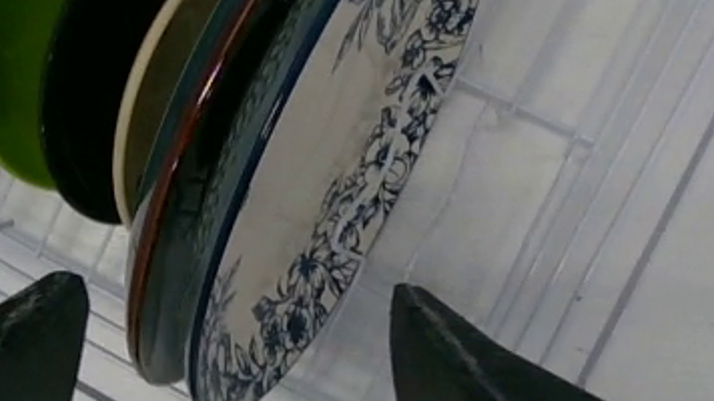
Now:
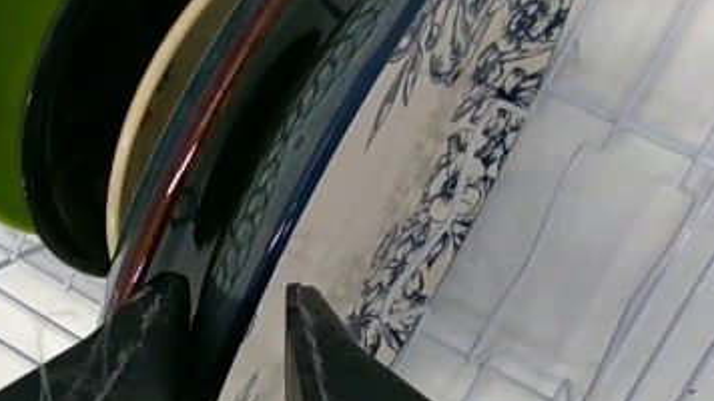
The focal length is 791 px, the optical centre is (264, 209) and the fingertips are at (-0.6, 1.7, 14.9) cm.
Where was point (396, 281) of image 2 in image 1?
[337, 234]
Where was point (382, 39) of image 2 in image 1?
out of view
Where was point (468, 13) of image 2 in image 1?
out of view
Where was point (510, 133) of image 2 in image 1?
[430, 115]
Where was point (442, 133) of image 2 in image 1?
[379, 102]
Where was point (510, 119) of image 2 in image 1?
[430, 102]
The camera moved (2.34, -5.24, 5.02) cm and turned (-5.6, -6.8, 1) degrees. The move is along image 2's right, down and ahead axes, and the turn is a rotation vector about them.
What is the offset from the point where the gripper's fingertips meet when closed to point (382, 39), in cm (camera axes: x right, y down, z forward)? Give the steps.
Same point in image 1: out of view, so can't triangulate
Depth by eye ≈ 13.1 cm
Right of the camera = (x - centre x) * depth / focal length = (382 - 264) * 13.1 / 791 = 2.0 cm
Down from the camera = (y - centre y) * depth / focal length = (39 - 209) * 13.1 / 791 = -2.8 cm
From the fingertips = (right, down, depth) - fingertips = (2.0, -2.8, 13.1) - (-0.6, 1.7, 14.9) = (2.6, -4.5, -1.8) cm
Between the fingers? no
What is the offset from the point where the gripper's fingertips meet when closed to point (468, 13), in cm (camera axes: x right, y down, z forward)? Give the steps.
Same point in image 1: out of view, so can't triangulate
Depth by eye ≈ 21.3 cm
Right of the camera = (x - centre x) * depth / focal length = (468 - 264) * 21.3 / 791 = 5.5 cm
Down from the camera = (y - centre y) * depth / focal length = (13 - 209) * 21.3 / 791 = -5.3 cm
From the fingertips = (right, down, depth) - fingertips = (5.5, -5.3, 21.3) - (-0.6, 1.7, 14.9) = (6.1, -7.0, 6.4) cm
Between the fingers? no
